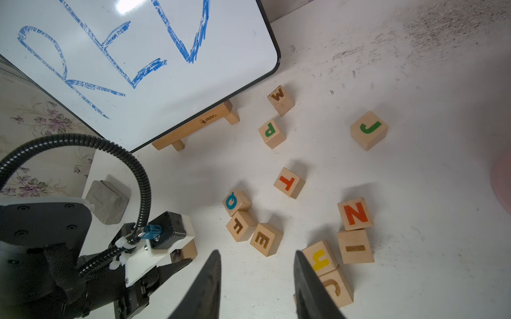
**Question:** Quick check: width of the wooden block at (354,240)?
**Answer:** 3.0 centimeters.

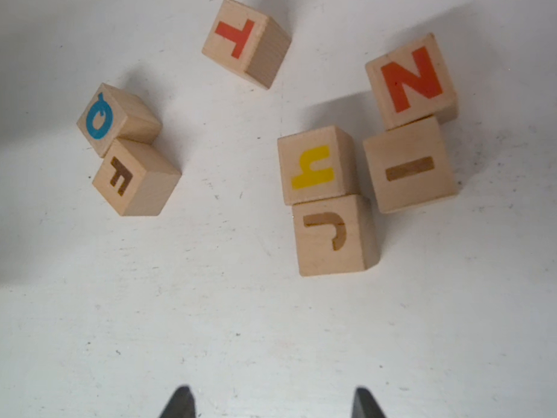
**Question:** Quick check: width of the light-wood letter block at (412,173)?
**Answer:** 2.9 centimeters.

